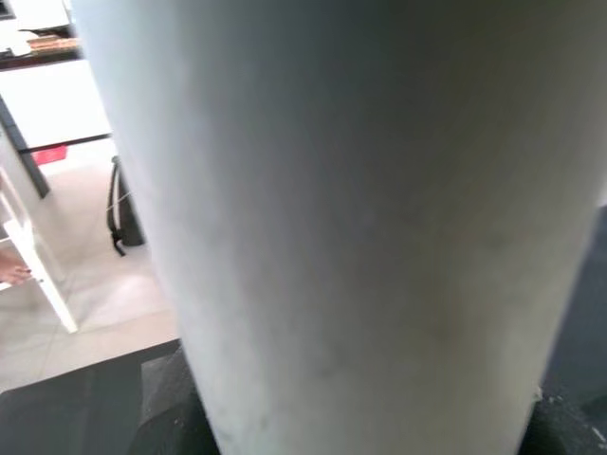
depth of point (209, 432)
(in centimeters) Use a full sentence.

Along the camera's viewing axis, point (209, 432) is 6.6 cm out.

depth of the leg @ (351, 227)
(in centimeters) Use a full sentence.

Along the camera's viewing axis, the leg @ (351, 227) is 4.5 cm out.

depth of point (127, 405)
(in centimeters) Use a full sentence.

Along the camera's viewing axis, point (127, 405) is 23.9 cm out.

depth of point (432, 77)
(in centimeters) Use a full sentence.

Along the camera's viewing axis, point (432, 77) is 3.9 cm out.

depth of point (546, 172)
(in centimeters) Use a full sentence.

Along the camera's viewing axis, point (546, 172) is 4.3 cm out.

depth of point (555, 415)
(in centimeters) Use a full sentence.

Along the camera's viewing axis, point (555, 415) is 6.2 cm out.

